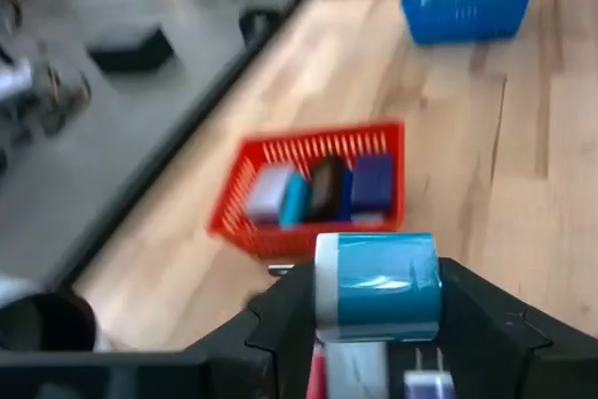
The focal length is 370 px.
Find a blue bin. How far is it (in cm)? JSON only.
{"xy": [445, 21], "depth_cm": 44.9}
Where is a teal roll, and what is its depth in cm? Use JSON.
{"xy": [376, 268], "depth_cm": 9.9}
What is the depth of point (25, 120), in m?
2.56
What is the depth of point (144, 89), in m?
2.44
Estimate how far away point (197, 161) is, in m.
0.43
